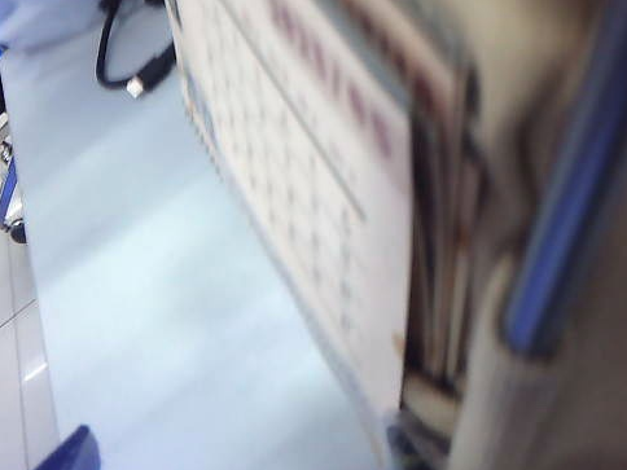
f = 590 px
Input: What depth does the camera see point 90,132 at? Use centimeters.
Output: Depth: 32.0 cm.
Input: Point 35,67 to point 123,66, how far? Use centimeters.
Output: They're about 9.8 cm apart.
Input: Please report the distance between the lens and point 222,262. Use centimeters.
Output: The depth is 22.9 cm.
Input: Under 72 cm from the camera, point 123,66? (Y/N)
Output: Y
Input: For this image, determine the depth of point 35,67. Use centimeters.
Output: Looks like 39.2 cm.
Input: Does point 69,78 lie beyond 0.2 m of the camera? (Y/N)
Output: Y
